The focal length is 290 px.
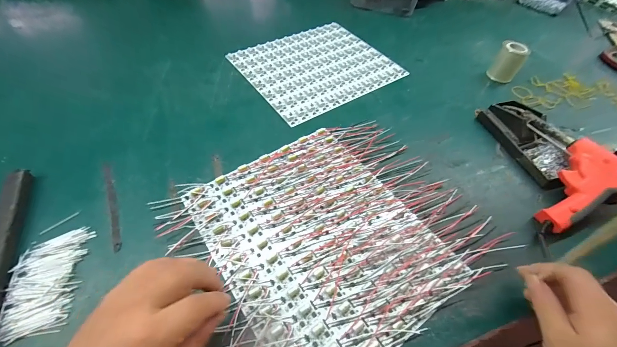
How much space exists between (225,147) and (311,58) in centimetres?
29.6

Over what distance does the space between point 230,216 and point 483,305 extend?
0.32 meters

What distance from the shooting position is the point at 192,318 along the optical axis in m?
0.21

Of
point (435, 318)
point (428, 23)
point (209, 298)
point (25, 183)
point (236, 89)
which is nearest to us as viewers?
point (209, 298)

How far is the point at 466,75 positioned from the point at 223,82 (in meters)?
0.50

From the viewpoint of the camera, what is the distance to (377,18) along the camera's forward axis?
30.95 inches

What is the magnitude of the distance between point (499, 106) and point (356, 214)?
33.6cm

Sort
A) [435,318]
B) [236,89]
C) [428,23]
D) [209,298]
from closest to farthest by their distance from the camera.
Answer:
[209,298], [435,318], [236,89], [428,23]

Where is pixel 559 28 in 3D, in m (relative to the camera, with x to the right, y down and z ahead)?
(0.704, -0.407, 0.798)

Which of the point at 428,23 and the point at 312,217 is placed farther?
the point at 428,23

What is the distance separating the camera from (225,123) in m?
0.47

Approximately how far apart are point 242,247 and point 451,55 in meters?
0.64

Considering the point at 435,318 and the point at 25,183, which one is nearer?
the point at 435,318

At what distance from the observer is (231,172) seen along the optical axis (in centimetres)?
40.7

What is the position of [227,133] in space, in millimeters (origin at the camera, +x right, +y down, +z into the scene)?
(-130, -65, 457)

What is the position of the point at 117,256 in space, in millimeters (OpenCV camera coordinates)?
(-221, 97, 330)

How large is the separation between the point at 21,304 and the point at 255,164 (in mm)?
289

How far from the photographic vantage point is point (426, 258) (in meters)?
0.35

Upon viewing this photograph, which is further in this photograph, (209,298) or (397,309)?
(397,309)

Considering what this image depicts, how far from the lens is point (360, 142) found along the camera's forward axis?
0.46 m

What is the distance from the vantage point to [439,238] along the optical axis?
0.37 m

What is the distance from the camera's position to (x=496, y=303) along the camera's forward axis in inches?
13.01

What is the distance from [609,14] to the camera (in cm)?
89.1
